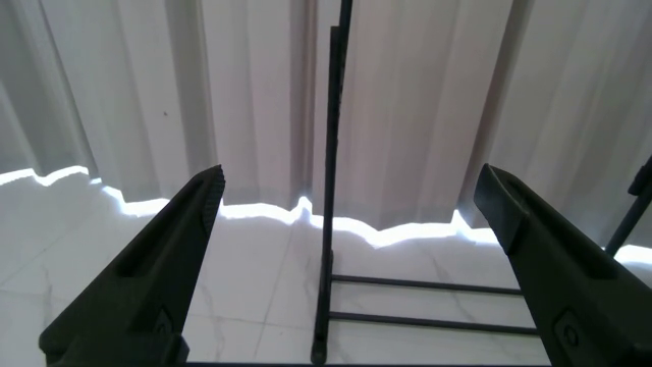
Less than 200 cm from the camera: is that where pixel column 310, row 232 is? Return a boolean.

True

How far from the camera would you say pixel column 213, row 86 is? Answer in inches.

42.6

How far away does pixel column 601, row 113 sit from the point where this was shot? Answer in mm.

1026

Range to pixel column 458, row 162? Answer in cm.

114.0

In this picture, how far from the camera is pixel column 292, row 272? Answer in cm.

105.9

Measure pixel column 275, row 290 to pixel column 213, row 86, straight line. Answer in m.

0.680

